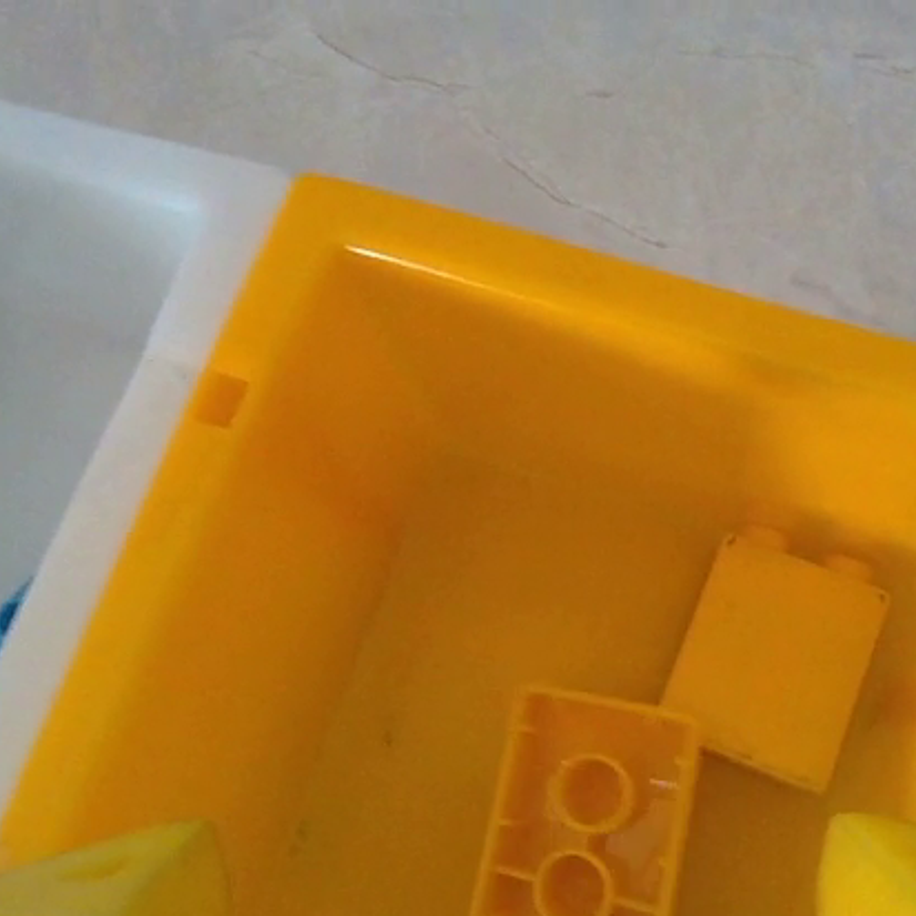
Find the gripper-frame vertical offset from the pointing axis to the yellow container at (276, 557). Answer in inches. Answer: Move 0.5 in up.
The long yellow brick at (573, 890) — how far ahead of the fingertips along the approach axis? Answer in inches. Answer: Approx. 1.3 in.
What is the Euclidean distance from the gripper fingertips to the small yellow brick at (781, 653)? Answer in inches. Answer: Looks like 3.1 in.
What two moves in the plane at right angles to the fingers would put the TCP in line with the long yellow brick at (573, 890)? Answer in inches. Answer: Adjust 0.4 in right and 1.6 in down.
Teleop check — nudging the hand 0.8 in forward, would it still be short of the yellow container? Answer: yep
